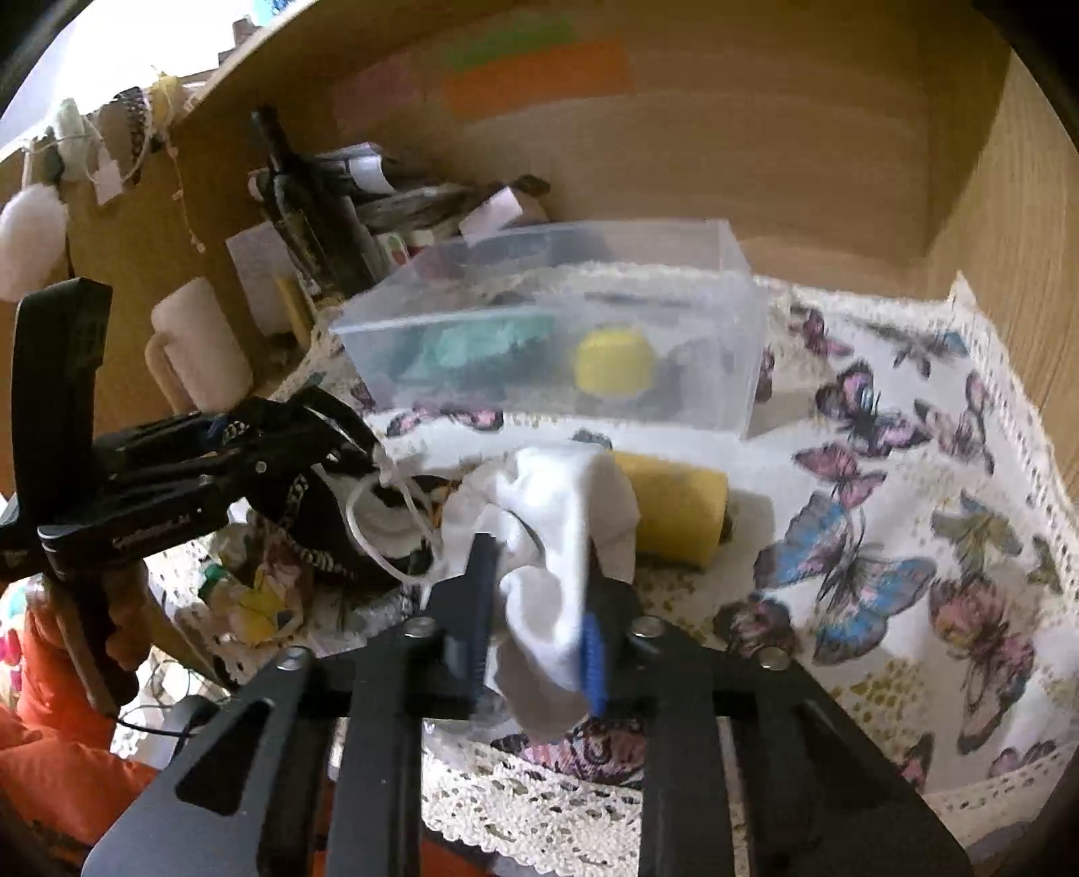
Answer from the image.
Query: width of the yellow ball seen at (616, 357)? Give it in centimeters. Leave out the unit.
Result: 4.1
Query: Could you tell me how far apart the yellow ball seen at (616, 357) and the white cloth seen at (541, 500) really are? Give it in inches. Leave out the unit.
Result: 4.5
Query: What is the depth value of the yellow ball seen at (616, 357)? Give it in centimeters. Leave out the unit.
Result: 20.3
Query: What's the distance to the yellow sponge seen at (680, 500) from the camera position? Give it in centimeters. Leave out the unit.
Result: 14.8
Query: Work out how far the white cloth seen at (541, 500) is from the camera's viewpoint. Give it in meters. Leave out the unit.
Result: 0.113
